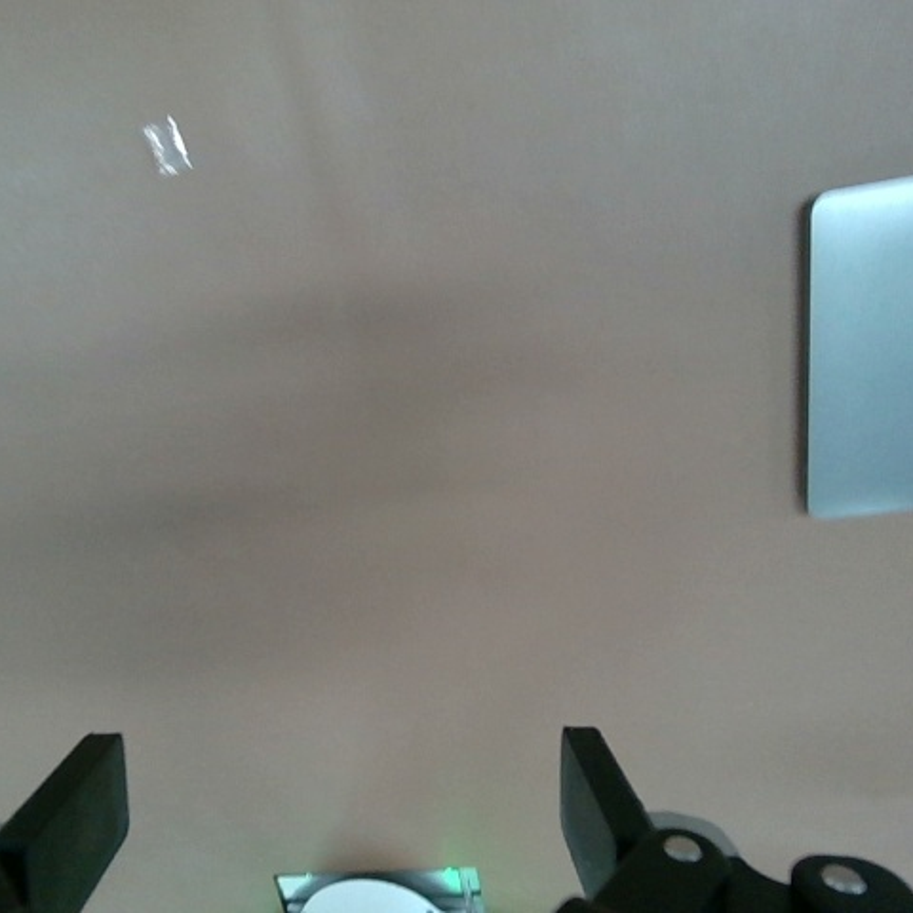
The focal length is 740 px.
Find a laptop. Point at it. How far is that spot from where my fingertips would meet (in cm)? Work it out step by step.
Where the fingertips would meet: at (347, 743), depth ≈ 16.4 cm
Laptop: at (902, 284), depth ≈ 44.1 cm
Forward = object depth - fingertip depth = 44.1 - 16.4 = 27.7 cm
Right of the fingertips ≈ 31.7 cm
Down from the fingertips ≈ -17.1 cm
Total distance = √(forward² + right² + down²) = √(27.7² + 31.7² + (-17.1)²) = 45.4 cm
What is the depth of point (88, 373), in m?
0.528
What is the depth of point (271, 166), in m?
0.461
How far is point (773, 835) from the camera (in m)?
0.611
